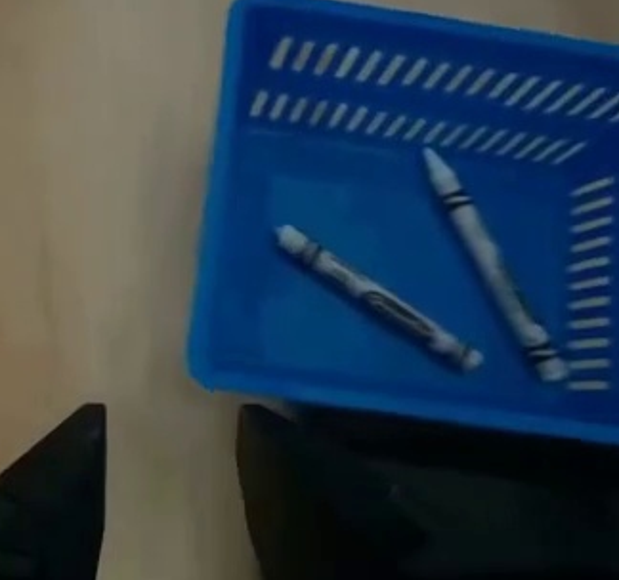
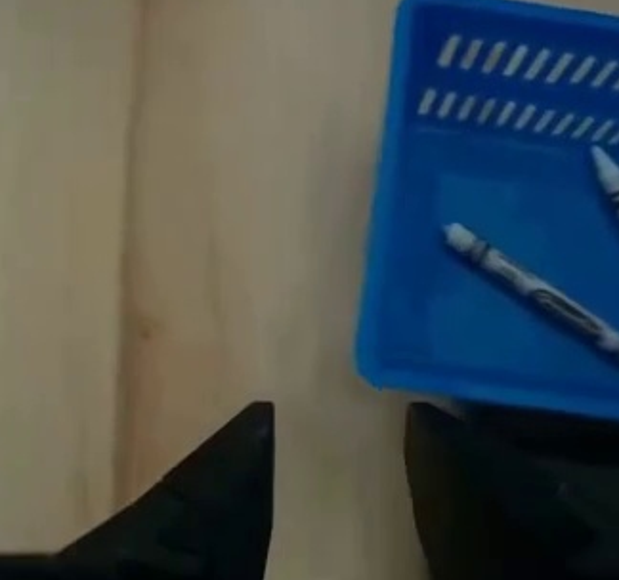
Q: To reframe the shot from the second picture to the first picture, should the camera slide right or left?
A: right
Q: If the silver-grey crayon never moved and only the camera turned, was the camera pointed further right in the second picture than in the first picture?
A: no
